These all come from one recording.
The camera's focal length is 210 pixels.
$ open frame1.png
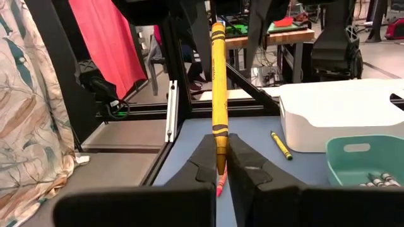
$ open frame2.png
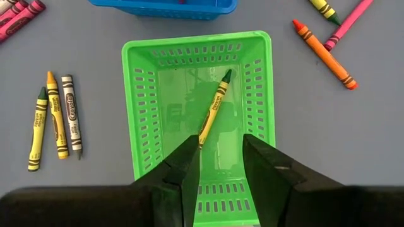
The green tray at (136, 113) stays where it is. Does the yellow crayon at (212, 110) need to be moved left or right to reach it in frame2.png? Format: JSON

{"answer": "left"}

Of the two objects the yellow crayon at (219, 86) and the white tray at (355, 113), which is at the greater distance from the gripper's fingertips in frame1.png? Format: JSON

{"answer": "white tray"}

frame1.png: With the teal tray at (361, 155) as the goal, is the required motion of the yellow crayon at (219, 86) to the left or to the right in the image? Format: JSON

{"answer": "right"}

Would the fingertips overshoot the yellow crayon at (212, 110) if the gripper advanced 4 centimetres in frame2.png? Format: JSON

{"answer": false}

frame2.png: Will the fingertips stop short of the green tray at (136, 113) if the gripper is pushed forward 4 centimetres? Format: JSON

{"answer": true}

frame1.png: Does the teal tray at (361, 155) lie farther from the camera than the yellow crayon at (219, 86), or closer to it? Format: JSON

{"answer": "farther"}

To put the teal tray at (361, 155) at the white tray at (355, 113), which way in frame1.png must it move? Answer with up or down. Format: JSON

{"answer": "up"}

